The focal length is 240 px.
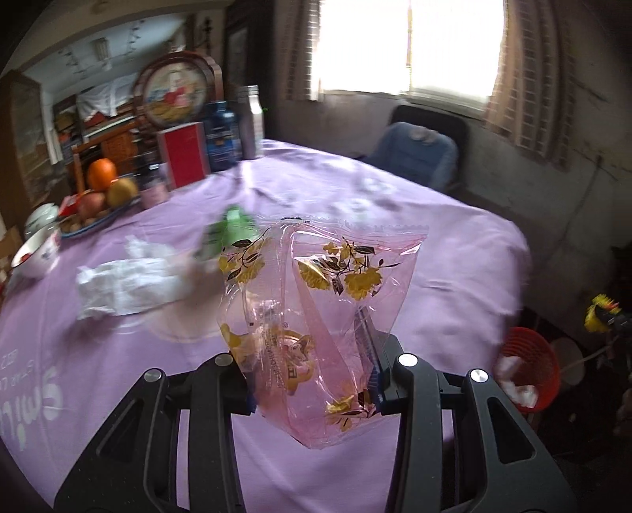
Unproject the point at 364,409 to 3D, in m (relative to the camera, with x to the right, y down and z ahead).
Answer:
(0.017, 0.057, 0.074)

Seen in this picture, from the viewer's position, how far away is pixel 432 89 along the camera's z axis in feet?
2.83

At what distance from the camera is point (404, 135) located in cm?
97.7

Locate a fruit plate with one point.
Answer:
[98,197]

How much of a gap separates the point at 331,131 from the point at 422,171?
719 mm

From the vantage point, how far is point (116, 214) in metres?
0.39

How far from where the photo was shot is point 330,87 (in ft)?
4.08

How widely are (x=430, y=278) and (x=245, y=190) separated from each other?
0.36 meters

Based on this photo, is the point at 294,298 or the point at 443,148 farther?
the point at 443,148

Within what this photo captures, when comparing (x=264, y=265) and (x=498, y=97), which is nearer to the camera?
(x=264, y=265)

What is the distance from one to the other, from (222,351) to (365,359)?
6.25 inches

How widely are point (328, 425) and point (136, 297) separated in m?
0.25

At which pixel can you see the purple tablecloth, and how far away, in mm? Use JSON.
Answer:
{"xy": [395, 221], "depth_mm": 355}

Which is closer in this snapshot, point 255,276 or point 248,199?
point 255,276

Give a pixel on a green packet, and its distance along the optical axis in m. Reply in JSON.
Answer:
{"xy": [233, 232], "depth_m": 0.241}

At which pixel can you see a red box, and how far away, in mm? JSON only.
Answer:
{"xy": [183, 154], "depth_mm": 461}

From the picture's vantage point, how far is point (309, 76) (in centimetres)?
108.8

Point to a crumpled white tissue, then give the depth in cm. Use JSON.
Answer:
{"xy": [126, 284], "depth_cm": 21.3}

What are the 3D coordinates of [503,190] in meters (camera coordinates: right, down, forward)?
(0.850, -0.286, 0.840)

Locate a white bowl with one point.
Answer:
(36, 252)

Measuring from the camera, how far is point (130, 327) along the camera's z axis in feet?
0.65

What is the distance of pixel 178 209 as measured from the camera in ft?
1.32

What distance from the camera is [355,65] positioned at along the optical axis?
105.3 centimetres
